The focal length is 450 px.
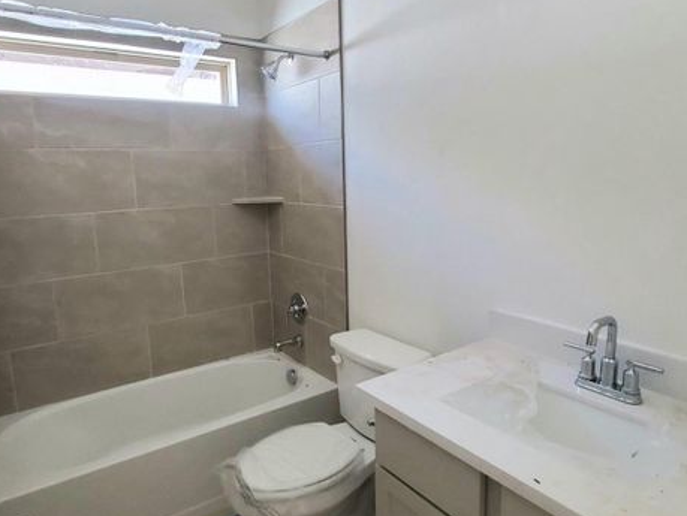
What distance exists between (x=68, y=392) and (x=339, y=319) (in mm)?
1339

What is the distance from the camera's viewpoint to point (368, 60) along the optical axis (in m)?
1.78

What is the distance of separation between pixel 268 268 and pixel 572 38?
1944 millimetres

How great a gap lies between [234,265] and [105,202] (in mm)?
731

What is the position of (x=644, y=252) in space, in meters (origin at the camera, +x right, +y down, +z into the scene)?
(0.74, -0.02, 1.12)

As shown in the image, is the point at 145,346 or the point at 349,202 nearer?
the point at 349,202

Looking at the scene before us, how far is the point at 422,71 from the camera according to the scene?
157 centimetres

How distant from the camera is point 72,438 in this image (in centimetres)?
212

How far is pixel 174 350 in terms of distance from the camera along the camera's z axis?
2.43m

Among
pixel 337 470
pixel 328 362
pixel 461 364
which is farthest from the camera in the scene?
pixel 328 362

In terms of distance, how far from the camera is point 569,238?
125 cm

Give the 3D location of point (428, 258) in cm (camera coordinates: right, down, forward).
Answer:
(31, -1, 166)

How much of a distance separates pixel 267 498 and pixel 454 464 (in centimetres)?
72

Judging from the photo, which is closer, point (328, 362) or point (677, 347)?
point (677, 347)

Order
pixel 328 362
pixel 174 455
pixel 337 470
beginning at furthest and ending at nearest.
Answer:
pixel 328 362 > pixel 174 455 > pixel 337 470

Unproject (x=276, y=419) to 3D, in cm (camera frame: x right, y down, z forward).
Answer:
(-31, 73, 209)

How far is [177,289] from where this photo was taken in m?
2.40

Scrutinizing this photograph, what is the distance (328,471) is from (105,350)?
1.36 m

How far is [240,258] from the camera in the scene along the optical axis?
8.44ft

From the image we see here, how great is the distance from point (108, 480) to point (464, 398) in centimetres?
140

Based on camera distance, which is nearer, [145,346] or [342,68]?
[342,68]

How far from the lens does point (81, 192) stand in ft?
6.86

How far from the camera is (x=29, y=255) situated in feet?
6.60
